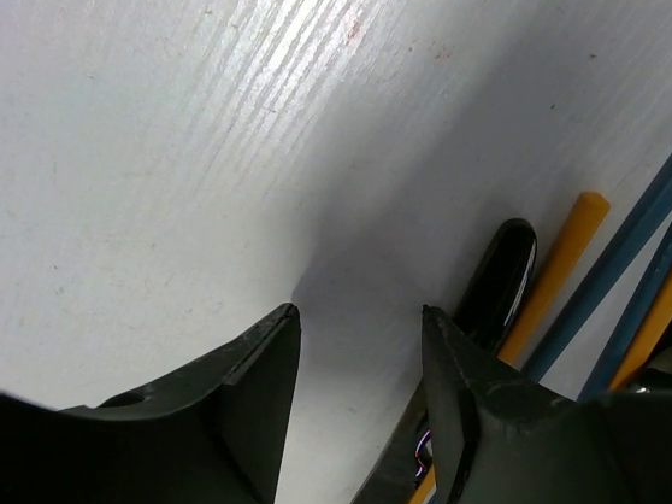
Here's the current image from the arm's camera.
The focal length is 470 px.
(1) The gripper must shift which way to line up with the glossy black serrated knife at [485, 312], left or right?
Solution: Right.
